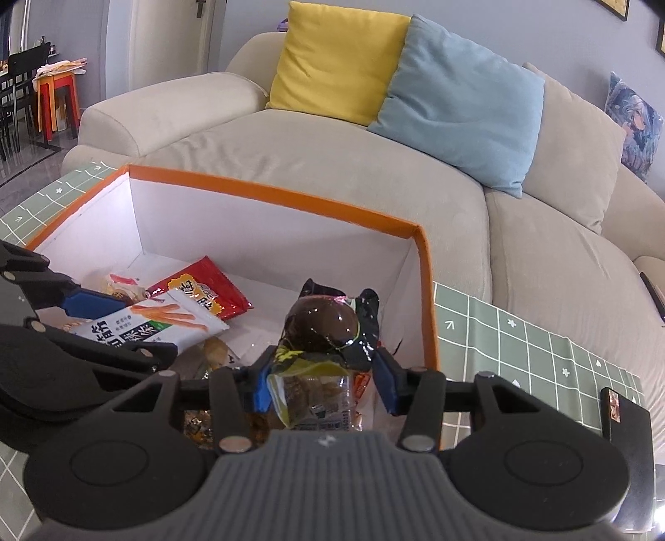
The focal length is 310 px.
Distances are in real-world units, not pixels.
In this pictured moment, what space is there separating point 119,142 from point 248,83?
1.730 ft

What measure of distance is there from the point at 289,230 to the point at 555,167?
2.671ft

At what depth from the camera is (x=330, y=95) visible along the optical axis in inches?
30.87

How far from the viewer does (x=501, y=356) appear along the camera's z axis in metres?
0.308

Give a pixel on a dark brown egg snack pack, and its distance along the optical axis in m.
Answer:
(328, 329), 0.136 m

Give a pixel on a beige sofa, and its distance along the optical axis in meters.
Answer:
(374, 167), 0.583 meters

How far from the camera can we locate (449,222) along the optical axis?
0.492 metres

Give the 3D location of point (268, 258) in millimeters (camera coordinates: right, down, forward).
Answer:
(-57, -21, 294)

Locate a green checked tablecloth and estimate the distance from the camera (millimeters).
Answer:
(540, 346), 330 millimeters

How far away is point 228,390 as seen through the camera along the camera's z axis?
79 millimetres

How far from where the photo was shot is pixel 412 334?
0.200m

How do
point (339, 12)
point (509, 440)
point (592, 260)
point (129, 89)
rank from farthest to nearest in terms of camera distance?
point (129, 89) → point (339, 12) → point (592, 260) → point (509, 440)

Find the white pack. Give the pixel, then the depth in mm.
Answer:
(154, 323), 181 mm

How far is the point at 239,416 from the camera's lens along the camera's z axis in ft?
0.219

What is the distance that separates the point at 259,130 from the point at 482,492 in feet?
2.413

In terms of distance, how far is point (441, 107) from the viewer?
2.155 feet

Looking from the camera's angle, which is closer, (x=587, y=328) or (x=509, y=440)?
(x=509, y=440)

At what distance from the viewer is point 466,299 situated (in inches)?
14.42

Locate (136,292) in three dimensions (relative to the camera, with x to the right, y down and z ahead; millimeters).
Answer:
(-154, 10, 216)

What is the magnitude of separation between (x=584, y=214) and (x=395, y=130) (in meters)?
0.616

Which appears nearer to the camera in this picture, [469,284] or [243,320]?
[243,320]
